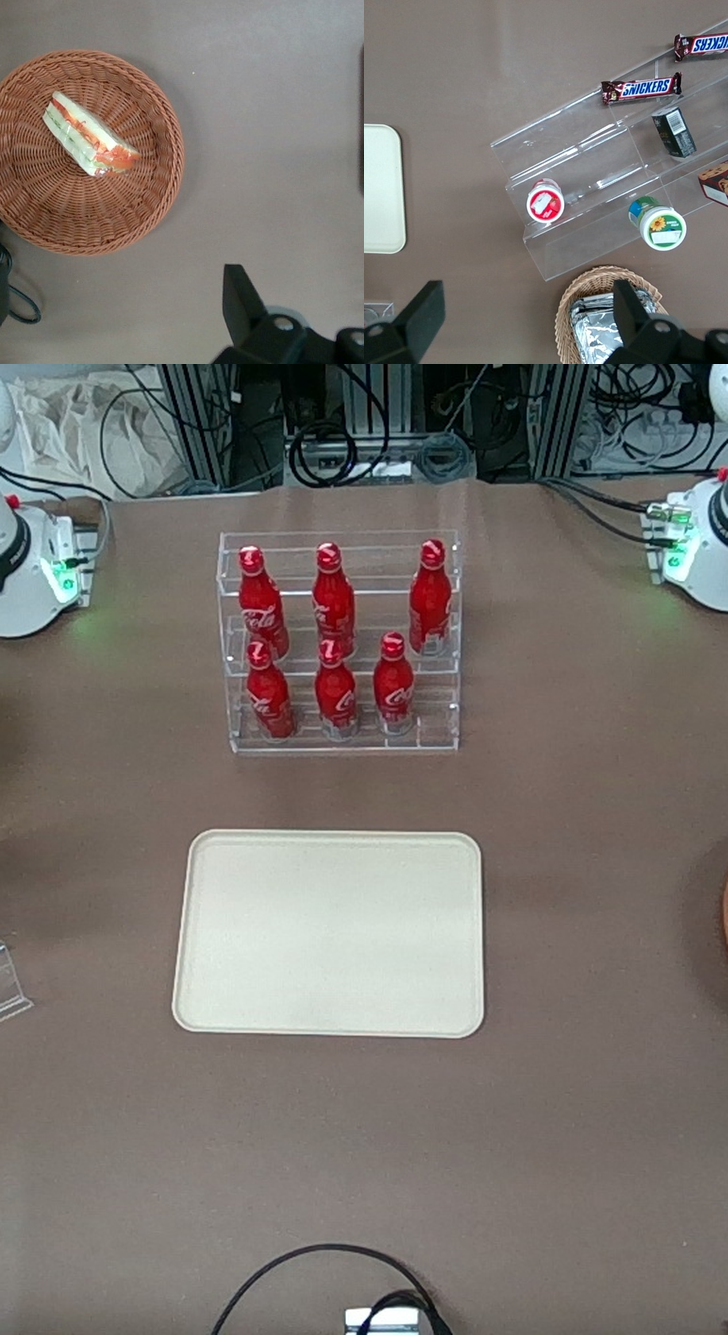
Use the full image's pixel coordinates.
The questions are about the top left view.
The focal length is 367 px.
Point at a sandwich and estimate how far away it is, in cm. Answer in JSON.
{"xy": [90, 135], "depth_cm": 45.3}
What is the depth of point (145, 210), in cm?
54.5
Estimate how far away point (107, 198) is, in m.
0.57
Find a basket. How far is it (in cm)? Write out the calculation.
Position in the image: (20, 186)
Endpoints: (74, 51), (84, 255)
Span in the image = √((84 - 74)² + (255 - 51)²) = 204 px
Physical span ≈ 28.9 cm
Distance = focal length · physical span / span in the image = 367 · 28.9 / 204 = 52.0 cm
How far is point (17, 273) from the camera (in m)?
0.60
